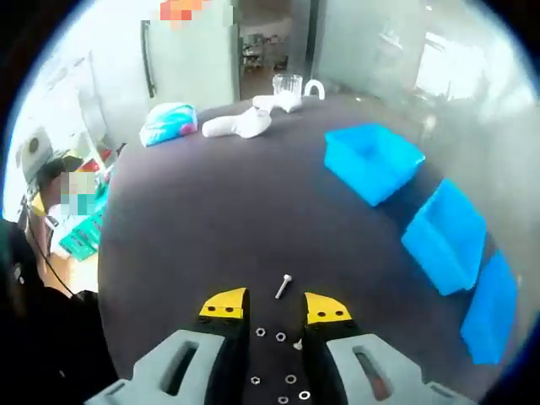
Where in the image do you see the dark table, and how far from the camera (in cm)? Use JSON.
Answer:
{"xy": [212, 219], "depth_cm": 20.1}

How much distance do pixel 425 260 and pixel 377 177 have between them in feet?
0.399

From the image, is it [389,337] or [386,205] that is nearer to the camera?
[389,337]

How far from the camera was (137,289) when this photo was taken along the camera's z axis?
13.6cm

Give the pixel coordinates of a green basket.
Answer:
[72,237]

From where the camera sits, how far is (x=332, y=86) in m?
0.522

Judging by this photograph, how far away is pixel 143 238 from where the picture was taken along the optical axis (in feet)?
0.583

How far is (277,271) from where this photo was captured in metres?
0.166

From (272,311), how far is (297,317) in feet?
0.077

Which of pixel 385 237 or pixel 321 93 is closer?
pixel 385 237

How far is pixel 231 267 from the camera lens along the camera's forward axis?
166mm

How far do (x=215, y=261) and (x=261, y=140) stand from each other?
0.767 feet

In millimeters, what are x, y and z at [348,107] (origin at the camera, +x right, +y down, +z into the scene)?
(225, -327, 486)

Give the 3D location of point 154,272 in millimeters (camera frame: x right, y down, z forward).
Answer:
(-139, 71, 153)

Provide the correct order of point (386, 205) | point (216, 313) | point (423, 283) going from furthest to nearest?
point (386, 205) → point (423, 283) → point (216, 313)

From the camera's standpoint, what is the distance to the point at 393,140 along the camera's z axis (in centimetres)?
27.6

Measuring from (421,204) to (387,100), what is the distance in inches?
15.37

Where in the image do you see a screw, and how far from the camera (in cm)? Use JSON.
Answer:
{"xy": [283, 288], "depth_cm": 15.3}

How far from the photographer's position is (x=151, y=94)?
2.999 feet

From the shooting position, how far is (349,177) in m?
0.237
